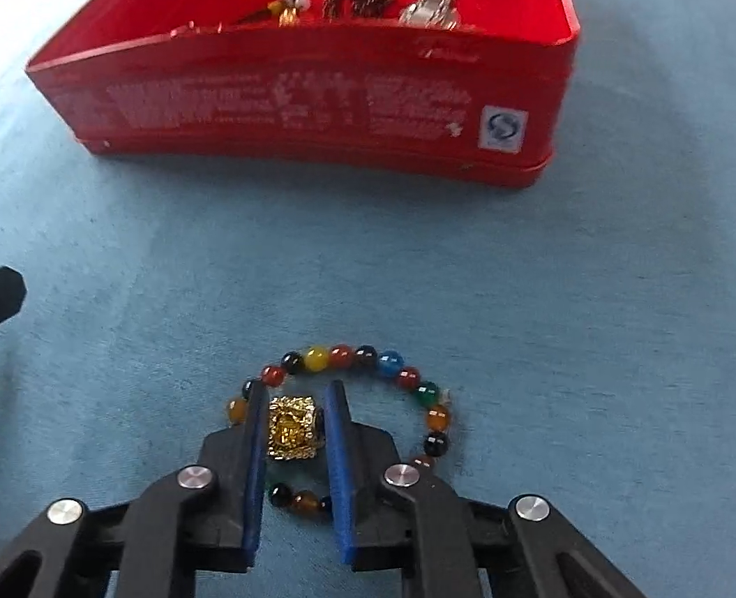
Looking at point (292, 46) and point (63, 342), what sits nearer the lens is point (292, 46).
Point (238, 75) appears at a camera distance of 5.4 in.
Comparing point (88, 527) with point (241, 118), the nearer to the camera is point (88, 527).
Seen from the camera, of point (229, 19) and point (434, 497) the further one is point (229, 19).
